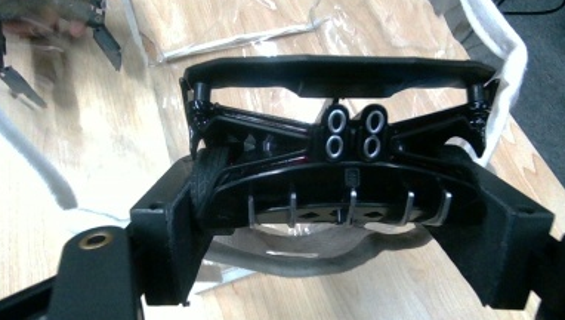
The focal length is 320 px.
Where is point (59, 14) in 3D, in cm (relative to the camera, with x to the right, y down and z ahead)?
(-20.1, -13.2, 29.2)

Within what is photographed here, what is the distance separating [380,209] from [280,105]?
0.273m

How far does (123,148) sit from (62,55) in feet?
0.457

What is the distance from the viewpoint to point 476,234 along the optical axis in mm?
80

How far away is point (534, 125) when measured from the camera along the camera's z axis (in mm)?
1074

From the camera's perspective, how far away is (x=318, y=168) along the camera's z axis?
0.248 feet

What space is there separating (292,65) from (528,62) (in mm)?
1492

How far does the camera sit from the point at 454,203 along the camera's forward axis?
7.8cm

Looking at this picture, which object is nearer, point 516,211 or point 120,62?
point 516,211

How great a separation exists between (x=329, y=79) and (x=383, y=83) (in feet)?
0.045

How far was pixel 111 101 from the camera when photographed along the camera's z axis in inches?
13.06

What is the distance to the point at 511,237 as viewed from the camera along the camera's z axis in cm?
6.9

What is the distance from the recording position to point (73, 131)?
31.6 cm

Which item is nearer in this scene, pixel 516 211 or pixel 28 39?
pixel 516 211

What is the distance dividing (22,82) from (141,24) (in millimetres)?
143

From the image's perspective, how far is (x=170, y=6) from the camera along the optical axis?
0.389 m

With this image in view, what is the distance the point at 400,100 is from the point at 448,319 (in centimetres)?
21.9

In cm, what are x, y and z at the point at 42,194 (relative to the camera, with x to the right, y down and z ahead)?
(-21.5, 3.1, 28.9)

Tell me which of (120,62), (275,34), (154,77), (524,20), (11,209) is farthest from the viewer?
(524,20)

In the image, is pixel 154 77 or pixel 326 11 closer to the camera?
pixel 154 77

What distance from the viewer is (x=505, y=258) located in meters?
0.071

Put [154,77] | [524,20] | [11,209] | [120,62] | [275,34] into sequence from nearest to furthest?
[11,209]
[120,62]
[154,77]
[275,34]
[524,20]

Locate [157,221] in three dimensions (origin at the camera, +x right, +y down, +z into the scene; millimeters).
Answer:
(-27, 13, 70)
